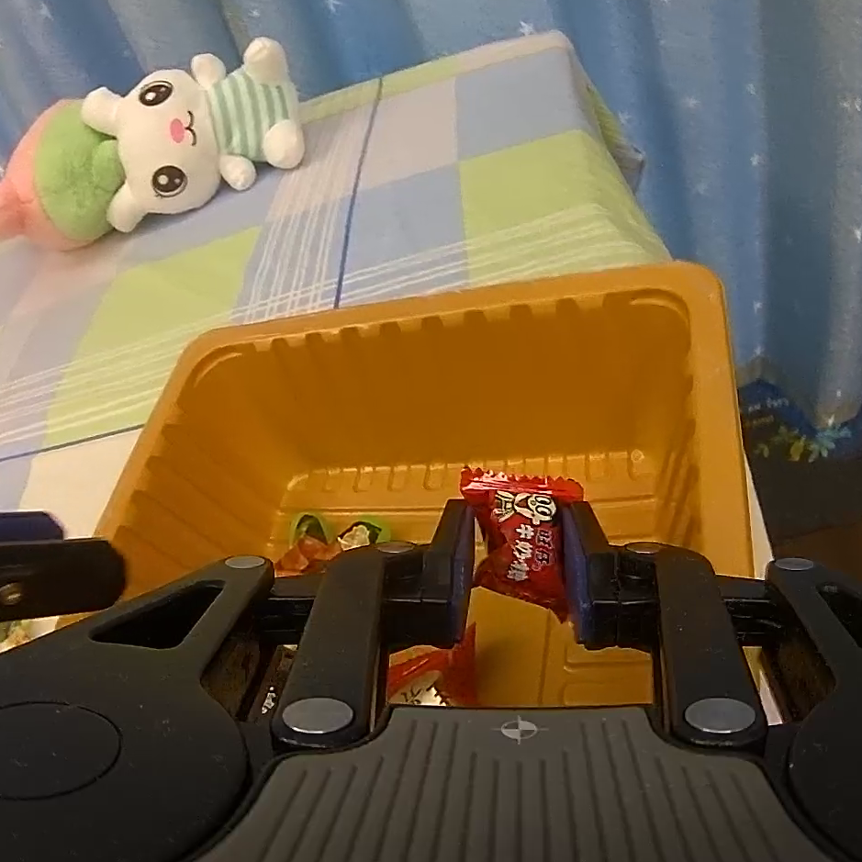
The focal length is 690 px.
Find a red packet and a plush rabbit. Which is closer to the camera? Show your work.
Red packet: at (517, 511), depth ~ 13.3 cm
Plush rabbit: at (190, 130), depth ~ 48.3 cm
Compare the depths: 13.3 < 48.3
Closer: red packet
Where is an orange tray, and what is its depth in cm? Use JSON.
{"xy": [598, 378], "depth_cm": 24.1}
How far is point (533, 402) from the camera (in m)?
0.251
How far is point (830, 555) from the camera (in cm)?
92.7
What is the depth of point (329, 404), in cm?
26.9
